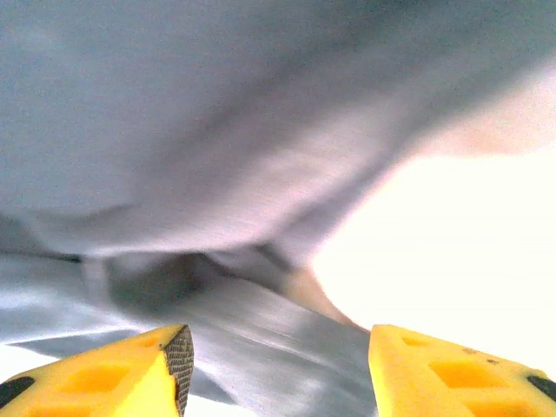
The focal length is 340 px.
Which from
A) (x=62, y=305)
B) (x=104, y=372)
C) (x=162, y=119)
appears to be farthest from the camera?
(x=62, y=305)

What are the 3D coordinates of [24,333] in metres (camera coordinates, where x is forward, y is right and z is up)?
(0.197, -0.147, -0.070)

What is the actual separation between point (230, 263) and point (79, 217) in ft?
0.298

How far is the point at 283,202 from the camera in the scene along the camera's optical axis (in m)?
0.163

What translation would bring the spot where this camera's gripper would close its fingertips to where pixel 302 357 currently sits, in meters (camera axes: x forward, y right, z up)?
(0.089, 0.013, -0.042)

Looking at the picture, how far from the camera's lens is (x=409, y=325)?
0.167 meters

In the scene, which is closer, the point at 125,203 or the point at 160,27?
the point at 160,27

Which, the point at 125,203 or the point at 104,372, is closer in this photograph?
the point at 104,372

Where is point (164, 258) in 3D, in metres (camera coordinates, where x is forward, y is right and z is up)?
(0.185, -0.062, -0.025)

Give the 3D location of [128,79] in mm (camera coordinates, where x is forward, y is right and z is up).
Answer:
(162, -72, 64)

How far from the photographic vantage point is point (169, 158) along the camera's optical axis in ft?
0.555

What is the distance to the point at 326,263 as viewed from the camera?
16.7 centimetres

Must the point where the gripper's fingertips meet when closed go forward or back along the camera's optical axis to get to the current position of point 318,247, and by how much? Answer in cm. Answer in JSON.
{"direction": "forward", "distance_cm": 7.2}

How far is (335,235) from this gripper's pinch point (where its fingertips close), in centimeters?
7.8

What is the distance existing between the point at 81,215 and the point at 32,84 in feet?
0.233

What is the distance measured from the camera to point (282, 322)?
17.8cm

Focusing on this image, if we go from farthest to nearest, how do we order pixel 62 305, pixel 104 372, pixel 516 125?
pixel 62 305
pixel 516 125
pixel 104 372

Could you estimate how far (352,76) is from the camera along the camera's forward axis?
0.142 metres

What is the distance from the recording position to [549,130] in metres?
0.132

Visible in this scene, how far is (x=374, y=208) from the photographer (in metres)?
0.155

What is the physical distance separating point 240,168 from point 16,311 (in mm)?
154

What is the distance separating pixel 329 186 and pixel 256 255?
5.2cm

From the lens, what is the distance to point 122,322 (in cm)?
17.9

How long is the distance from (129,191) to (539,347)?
8.43 inches

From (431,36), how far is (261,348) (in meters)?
0.165

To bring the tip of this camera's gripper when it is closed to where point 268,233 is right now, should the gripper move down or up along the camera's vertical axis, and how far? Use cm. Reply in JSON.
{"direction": "up", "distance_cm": 2.5}
